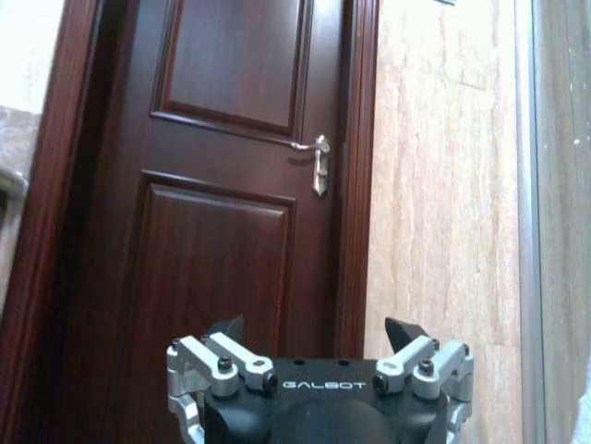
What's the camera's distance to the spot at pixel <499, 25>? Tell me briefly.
1058 mm or so.

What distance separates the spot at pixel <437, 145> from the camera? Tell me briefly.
949 mm, roughly.

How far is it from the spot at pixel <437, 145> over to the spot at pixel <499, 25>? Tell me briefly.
approx 448 mm

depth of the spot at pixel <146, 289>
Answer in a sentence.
The depth is 834 mm.

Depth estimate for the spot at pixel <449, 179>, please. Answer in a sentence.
It's about 943 mm away.

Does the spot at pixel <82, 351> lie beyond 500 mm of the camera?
Yes

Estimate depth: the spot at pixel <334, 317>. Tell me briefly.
About 838 mm from the camera.

